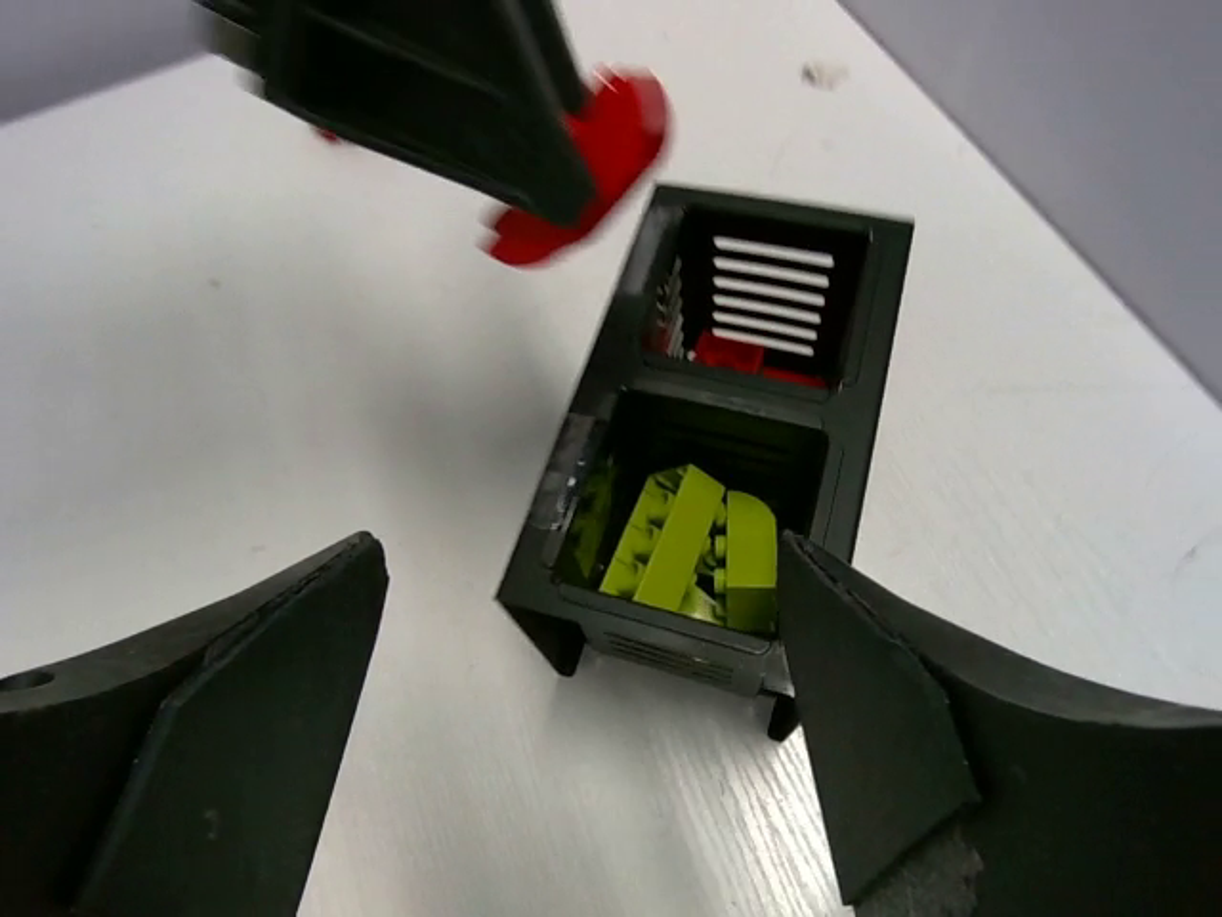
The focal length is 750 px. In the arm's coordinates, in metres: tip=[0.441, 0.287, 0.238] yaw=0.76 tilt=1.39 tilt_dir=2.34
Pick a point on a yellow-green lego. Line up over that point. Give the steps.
Yellow-green lego: at (659, 549)
Spot straight below the gripper: (632, 736)
Gap right in the image ≈ 0.015 m
Gap up in the image ≈ 0.053 m
Image right, in the arm's axes = (cos(yaw), sin(yaw)) = (cos(0.76), sin(0.76)) = (0.725, 0.689)
Image up, in the arm's axes = (-sin(yaw), cos(yaw)) = (-0.689, 0.725)
Move = gap right · image right + gap up · image up = 0.015 · (0.725, 0.689) + 0.053 · (-0.689, 0.725) = (-0.026, 0.049) m
Target = tip + move = (0.441, 0.287) + (-0.026, 0.049) = (0.415, 0.336) m
Distance to move = √((-0.026)² + 0.049²) = 0.055 m
Lined up already (within 0.02 m)? 0.055 ≥ 0.02, so no
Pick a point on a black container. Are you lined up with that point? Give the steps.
Black container: at (783, 440)
Spot straight below the gripper: (632, 736)
Gap right in the image ≈ 0.060 m
Gap up in the image ≈ 0.082 m
Image right, in the arm's axes = (cos(yaw), sin(yaw)) = (cos(0.76), sin(0.76)) = (0.725, 0.689)
Image up, in the arm's axes = (-sin(yaw), cos(yaw)) = (-0.689, 0.725)
Move = gap right · image right + gap up · image up = 0.060 · (0.725, 0.689) + 0.082 · (-0.689, 0.725) = (-0.013, 0.101) m
Target = tip + move = (0.441, 0.287) + (-0.013, 0.101) = (0.428, 0.388) m
Distance to move = √((-0.013)² + 0.101²) = 0.102 m
Lined up (within 0.02 m)? 0.102 ≥ 0.02, so no
